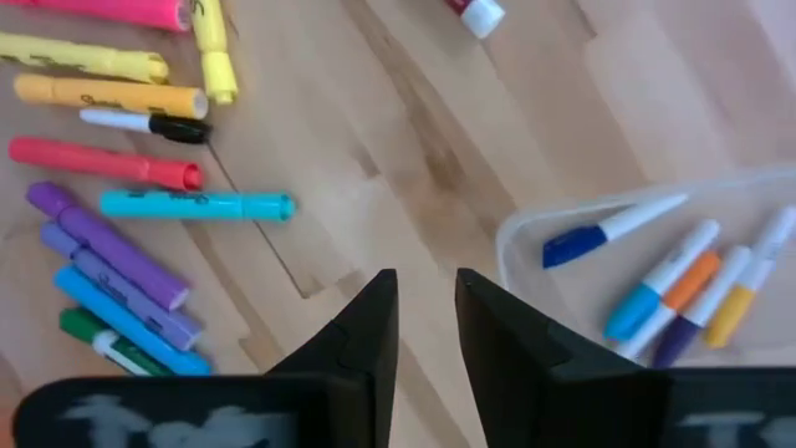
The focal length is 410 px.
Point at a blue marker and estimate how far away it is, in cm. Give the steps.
Pixel: (122, 203)
Edges: (101, 203), (295, 207)
Apparent size = √((295 − 101)² + (207 − 203)²) = 194 px
Physical size ≈ 12.4 cm
Depth = focal length × physical size ÷ apparent size = 410 × 12.4 ÷ 194 = 26.2 cm
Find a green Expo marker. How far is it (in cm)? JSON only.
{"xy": [87, 329], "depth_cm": 26.8}
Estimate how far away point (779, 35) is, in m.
0.215
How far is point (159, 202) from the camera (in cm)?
24.8
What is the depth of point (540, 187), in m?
0.239
